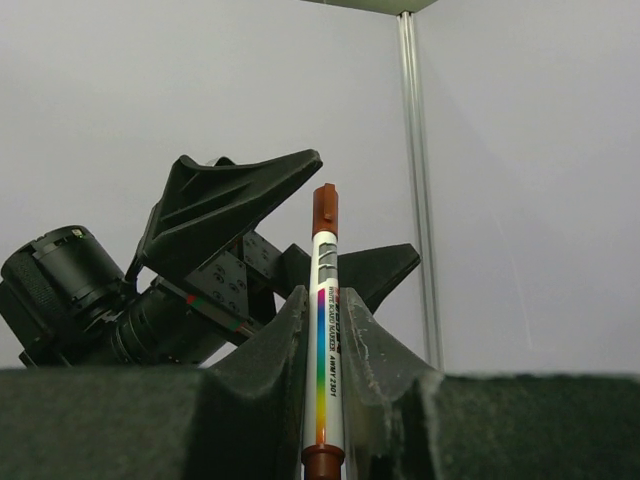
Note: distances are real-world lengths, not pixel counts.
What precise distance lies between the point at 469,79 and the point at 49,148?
2.488ft

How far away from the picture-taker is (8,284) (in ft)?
0.90

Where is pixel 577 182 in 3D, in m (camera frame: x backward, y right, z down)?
(-0.693, 0.420, -0.094)

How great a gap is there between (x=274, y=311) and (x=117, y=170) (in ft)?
1.90

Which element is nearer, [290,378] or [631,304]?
[290,378]

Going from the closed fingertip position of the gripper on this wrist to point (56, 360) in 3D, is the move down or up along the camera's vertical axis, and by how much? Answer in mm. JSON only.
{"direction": "down", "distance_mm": 55}

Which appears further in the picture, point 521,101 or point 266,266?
point 521,101

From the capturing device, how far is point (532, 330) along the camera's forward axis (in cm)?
78.9

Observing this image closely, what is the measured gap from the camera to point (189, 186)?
231 millimetres

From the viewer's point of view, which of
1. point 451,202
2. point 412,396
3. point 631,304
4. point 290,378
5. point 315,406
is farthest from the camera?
point 451,202

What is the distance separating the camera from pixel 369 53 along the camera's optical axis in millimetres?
940

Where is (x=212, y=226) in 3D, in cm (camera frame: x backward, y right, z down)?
(-18.7, -4.6, -0.6)

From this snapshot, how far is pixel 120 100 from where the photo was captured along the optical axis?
735mm

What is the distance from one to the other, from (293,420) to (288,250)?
22.9 cm

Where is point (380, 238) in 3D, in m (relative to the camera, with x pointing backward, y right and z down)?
(-0.915, 0.129, -0.003)

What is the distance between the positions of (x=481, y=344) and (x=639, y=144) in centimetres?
46.7

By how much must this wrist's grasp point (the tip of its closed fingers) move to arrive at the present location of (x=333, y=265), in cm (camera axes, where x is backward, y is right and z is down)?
(-1.0, 0.3, -1.1)

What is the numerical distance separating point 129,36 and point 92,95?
124mm

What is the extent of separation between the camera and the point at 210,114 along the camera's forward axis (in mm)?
790

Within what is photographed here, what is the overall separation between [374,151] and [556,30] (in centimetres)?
38.6

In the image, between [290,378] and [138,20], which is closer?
[290,378]

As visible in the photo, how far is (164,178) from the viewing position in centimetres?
75.9

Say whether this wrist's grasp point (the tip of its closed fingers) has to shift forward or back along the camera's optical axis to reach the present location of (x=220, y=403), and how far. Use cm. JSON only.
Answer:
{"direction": "back", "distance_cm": 10.9}

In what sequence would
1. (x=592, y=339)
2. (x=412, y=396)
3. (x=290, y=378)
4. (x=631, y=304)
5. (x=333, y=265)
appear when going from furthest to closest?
(x=592, y=339) → (x=631, y=304) → (x=333, y=265) → (x=290, y=378) → (x=412, y=396)

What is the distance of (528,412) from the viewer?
3.2cm

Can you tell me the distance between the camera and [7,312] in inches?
10.92

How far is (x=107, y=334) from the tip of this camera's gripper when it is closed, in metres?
0.18
